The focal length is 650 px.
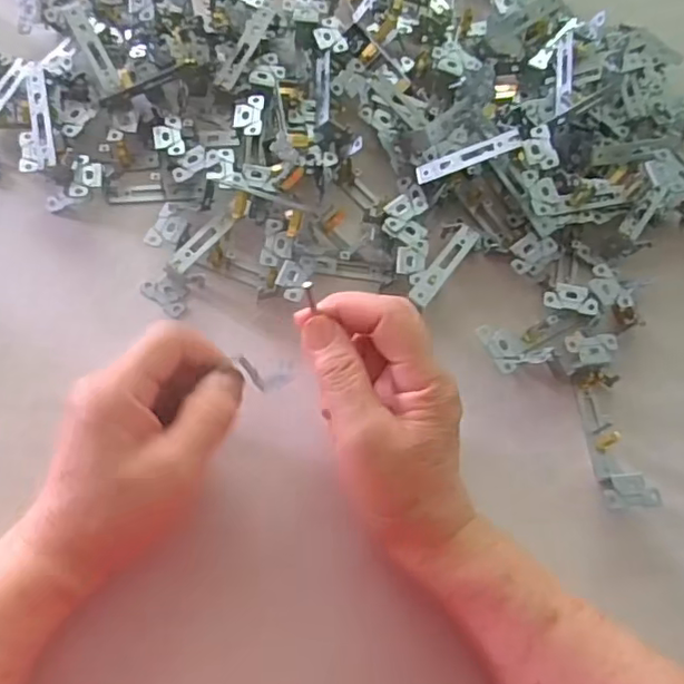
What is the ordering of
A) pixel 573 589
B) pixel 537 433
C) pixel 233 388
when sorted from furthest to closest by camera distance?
pixel 537 433, pixel 573 589, pixel 233 388

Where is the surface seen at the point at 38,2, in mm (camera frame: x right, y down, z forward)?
(-224, -251, 474)

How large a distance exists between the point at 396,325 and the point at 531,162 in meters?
0.18

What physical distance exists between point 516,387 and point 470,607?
0.15m

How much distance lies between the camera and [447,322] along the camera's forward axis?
43.2 cm

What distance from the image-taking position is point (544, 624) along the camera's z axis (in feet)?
1.01

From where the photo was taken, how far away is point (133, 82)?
444mm

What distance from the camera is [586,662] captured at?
0.991 ft

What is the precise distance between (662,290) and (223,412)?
314mm

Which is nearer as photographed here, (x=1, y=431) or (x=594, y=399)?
(x=1, y=431)

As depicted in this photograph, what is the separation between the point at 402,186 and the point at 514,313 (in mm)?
120

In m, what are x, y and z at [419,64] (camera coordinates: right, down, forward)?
(0.059, -0.213, 0.500)

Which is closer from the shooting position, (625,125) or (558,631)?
(558,631)

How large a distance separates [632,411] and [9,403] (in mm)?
388

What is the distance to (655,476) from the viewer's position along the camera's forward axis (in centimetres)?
41.0

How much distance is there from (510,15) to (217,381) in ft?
1.23

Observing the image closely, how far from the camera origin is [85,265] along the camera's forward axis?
1.385 ft

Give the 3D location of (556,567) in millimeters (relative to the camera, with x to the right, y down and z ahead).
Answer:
(122, 128, 373)

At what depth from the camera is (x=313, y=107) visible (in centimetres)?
45.7

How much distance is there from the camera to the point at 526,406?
1.358ft

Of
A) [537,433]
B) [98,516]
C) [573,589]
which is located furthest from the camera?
[537,433]

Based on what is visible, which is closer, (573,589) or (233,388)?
(233,388)

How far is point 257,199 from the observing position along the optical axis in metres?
0.43
